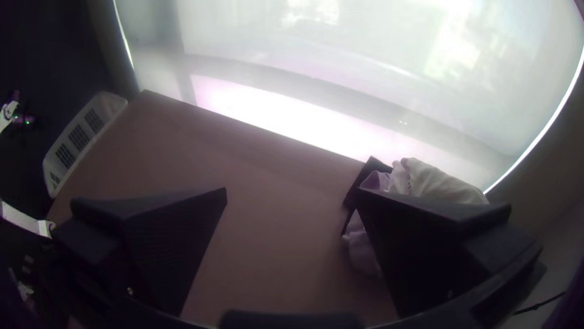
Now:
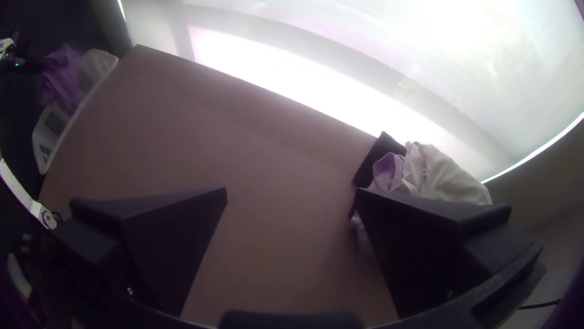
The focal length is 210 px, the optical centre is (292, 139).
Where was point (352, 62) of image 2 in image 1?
[335, 96]
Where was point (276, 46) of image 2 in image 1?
[267, 89]
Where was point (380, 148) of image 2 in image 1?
[368, 172]
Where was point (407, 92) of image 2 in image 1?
[389, 117]
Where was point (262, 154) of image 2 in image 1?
[256, 183]
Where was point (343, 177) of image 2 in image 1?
[333, 200]
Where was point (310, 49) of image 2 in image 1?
[297, 88]
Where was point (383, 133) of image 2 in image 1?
[371, 158]
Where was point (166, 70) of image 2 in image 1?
[172, 113]
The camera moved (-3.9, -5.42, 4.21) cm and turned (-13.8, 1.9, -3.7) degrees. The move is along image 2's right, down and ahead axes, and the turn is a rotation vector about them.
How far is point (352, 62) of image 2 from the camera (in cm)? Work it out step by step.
Match in image 1: (335, 96)
Lens distortion: too large to triangulate
Estimated depth: about 50.6 cm
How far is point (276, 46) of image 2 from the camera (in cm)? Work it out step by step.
Match in image 1: (267, 89)
Lens distortion: too large to triangulate
Estimated depth: about 56.2 cm
